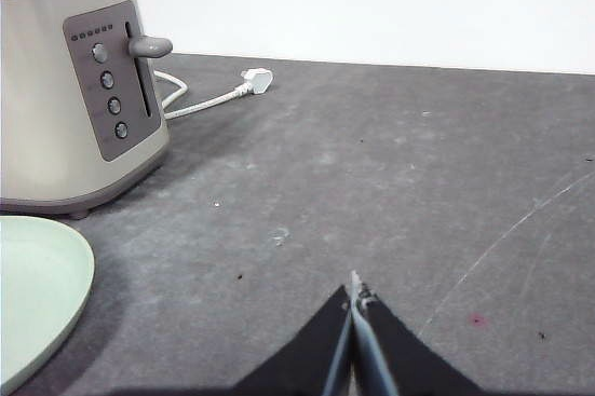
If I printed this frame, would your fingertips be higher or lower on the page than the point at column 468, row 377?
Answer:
In the frame, the fingertips appear higher than the point at column 468, row 377.
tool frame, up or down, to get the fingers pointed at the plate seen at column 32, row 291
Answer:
Go down.
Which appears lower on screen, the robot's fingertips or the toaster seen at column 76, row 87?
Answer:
The robot's fingertips are lower in the picture.
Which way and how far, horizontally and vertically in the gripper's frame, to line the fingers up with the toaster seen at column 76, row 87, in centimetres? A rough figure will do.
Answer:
The gripper should go 20cm left and 2cm up.
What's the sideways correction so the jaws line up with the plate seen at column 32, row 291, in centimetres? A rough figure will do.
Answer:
20cm left.
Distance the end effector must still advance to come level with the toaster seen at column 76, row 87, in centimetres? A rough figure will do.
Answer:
Around 24cm forward.
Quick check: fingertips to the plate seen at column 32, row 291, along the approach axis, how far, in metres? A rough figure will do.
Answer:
Something like 0.15m.
